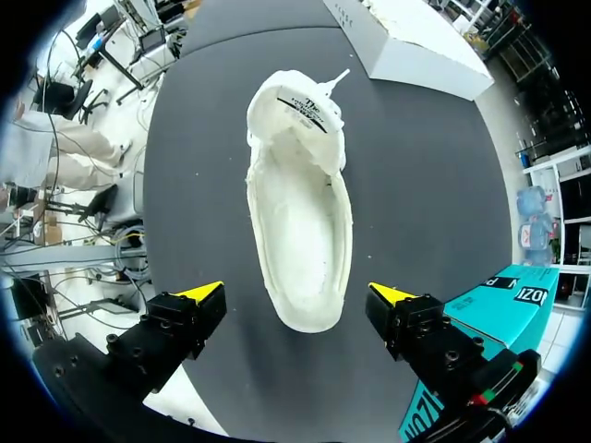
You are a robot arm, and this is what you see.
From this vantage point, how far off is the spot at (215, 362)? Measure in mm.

221 mm

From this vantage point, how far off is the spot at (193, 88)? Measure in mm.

254 mm

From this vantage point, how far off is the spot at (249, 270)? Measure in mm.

230 mm

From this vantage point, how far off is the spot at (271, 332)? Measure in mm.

224 mm

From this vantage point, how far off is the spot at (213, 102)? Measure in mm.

250 mm

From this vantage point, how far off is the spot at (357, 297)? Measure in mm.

227 mm

